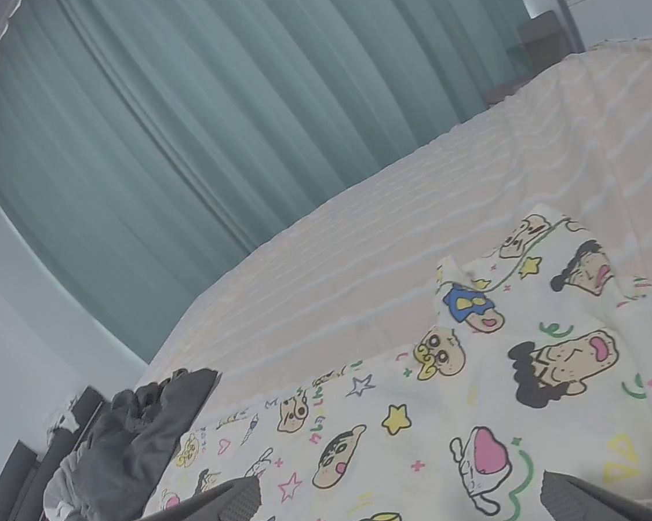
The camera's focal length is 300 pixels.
camera-nearest of pixel 381,465 and pixel 145,472	Pixel 381,465.
camera-nearest of pixel 266,147 and pixel 552,88	Pixel 552,88.
camera-nearest of pixel 545,347 and pixel 649,435	Pixel 649,435.
pixel 551,178 depth from viewpoint	296 millimeters.
d(pixel 649,435, pixel 551,178)	323 millimeters.
line length pixel 552,88 to pixel 266,147	1278 millimeters.
